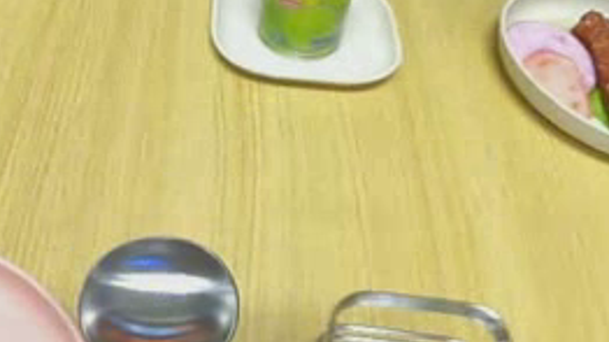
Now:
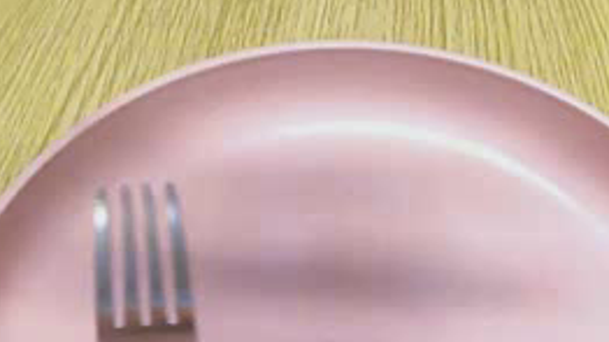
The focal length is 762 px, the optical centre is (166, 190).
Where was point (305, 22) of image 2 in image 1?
out of view
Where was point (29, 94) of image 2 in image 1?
out of view
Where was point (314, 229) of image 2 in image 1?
out of view
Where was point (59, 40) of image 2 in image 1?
out of view
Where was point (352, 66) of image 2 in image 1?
out of view
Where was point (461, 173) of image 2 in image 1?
out of view
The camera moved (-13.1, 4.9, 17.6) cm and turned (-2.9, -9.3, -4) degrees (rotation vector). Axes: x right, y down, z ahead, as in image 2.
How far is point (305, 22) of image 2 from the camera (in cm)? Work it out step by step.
In image 1: out of view, so can't triangulate
Depth ≈ 26.7 cm
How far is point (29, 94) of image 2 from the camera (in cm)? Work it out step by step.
In image 1: out of view, so can't triangulate
Depth ≈ 25.2 cm
